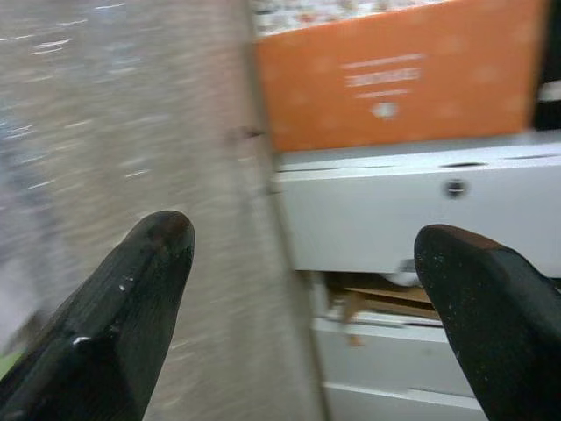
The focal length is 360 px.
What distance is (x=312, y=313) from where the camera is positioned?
58.3 centimetres

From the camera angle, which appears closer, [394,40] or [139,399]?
[139,399]

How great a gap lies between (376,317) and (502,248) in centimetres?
51.9

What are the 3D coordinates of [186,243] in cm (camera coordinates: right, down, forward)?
(-2.6, 0.9, 9.5)

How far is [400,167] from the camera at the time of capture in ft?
1.295

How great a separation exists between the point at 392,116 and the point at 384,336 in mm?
341

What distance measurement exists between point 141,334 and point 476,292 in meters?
0.066

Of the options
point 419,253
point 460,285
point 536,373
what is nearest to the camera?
point 536,373

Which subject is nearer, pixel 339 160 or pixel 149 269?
pixel 149 269

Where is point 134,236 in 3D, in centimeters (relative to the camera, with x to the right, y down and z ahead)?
(-3.2, 0.6, 7.6)

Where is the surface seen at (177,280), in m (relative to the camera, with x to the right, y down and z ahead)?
(-0.026, 0.017, 0.086)

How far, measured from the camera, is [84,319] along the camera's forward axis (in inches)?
2.25

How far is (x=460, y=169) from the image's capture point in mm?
372

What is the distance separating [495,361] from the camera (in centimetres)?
6.7

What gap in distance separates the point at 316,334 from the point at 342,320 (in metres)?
0.053

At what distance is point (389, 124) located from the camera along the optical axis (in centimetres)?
37.8

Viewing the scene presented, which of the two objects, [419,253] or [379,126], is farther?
[379,126]

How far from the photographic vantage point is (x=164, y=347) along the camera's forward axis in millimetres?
80

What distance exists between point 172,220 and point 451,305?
7.0 centimetres

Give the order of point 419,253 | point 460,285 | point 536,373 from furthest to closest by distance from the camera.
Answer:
point 419,253
point 460,285
point 536,373

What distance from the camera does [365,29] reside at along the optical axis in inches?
13.11

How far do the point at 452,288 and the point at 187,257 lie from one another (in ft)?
0.218

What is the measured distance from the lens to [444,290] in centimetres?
8.5
